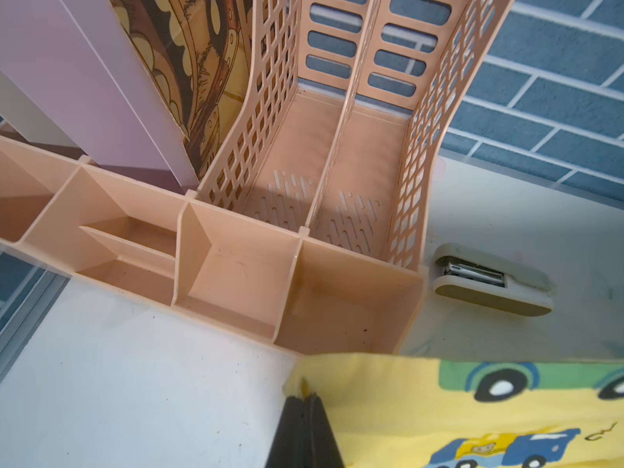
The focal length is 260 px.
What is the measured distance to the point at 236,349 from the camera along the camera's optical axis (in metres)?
0.228

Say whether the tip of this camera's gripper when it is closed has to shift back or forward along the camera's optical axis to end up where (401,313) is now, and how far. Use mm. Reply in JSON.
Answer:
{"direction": "forward", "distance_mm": 95}

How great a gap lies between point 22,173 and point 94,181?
0.263ft

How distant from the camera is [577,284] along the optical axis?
11.77 inches

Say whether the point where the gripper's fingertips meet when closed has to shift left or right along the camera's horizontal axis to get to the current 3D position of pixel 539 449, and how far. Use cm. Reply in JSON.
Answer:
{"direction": "right", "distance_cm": 15.0}

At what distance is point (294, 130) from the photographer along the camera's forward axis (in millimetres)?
349

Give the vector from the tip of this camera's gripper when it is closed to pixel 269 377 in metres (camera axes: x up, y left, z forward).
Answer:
(-0.061, 0.034, 0.128)

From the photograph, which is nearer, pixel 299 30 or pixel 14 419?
pixel 14 419

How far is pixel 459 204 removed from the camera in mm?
336

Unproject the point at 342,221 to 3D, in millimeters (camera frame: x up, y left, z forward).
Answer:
(11, -33, 292)

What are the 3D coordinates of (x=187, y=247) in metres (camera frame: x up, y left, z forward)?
(-0.010, 0.092, 0.189)

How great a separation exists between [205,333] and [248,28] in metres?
0.261

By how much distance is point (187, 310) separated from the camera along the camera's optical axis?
194mm

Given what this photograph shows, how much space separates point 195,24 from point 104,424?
0.937 feet

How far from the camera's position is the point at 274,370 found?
0.223 m

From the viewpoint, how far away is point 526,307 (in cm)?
25.4

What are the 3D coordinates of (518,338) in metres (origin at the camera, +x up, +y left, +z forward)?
(-0.097, -0.203, 0.261)

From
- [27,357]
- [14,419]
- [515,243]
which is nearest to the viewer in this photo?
[14,419]

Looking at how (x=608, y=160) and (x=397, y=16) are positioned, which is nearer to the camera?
(x=397, y=16)

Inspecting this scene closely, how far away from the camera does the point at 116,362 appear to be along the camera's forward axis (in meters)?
0.214

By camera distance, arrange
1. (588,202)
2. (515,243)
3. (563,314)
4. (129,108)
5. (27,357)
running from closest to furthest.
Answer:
(129,108) < (27,357) < (563,314) < (515,243) < (588,202)

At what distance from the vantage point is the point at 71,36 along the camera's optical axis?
119 mm

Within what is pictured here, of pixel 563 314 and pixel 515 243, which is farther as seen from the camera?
pixel 515 243

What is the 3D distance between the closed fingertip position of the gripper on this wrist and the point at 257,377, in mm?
148

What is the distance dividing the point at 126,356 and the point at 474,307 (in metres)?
0.334

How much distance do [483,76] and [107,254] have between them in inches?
15.89

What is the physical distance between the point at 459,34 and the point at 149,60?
264 mm
